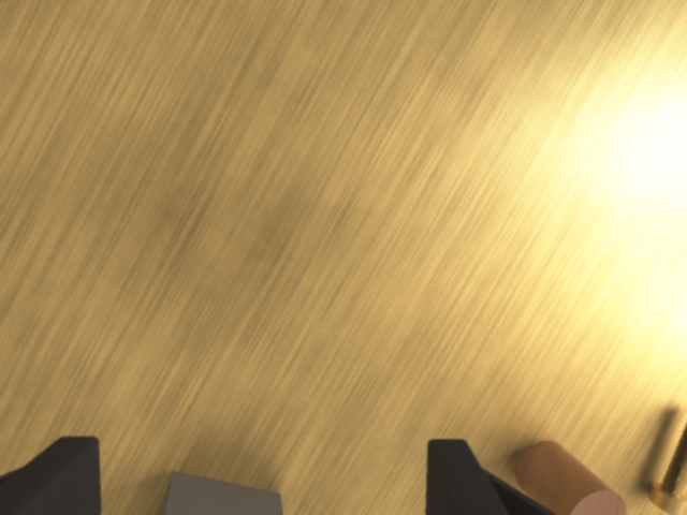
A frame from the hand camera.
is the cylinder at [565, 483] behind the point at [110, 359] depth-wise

yes

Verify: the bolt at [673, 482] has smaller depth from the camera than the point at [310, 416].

no

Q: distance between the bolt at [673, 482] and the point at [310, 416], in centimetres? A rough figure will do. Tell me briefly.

~20 cm

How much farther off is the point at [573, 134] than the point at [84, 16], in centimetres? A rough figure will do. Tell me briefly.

Something like 5 cm.

